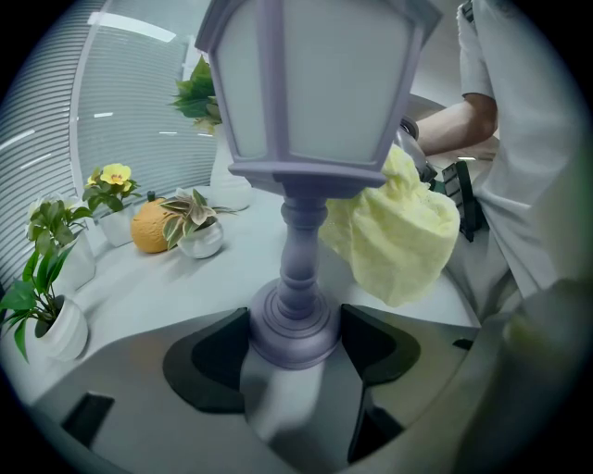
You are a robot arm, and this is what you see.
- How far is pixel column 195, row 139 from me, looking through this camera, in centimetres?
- around 62.5cm
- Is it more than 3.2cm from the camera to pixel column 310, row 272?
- yes
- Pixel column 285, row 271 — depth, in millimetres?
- around 67mm
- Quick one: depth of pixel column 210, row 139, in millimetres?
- around 735mm
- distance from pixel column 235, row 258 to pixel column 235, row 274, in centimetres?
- around 2.9cm
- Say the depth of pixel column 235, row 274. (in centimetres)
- around 14.8cm
